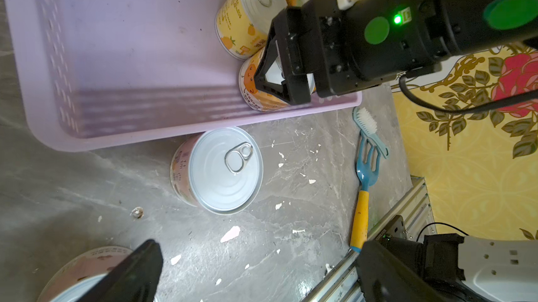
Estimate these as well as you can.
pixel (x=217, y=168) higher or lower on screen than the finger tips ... higher
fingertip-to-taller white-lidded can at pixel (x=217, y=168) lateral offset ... 35mm to the left
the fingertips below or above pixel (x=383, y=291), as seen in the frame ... above
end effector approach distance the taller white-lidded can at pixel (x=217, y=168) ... 91mm
